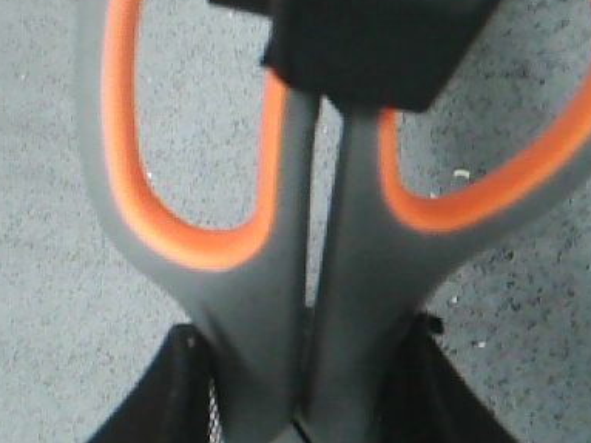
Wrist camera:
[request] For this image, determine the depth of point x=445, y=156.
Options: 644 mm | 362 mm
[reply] 362 mm
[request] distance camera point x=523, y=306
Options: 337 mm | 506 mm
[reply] 337 mm
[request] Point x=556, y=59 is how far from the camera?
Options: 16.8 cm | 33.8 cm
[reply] 33.8 cm
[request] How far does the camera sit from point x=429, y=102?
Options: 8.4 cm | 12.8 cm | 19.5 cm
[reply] 8.4 cm
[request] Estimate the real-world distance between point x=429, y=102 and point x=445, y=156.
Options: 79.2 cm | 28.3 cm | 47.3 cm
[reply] 28.3 cm
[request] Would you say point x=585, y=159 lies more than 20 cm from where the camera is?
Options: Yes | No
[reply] No
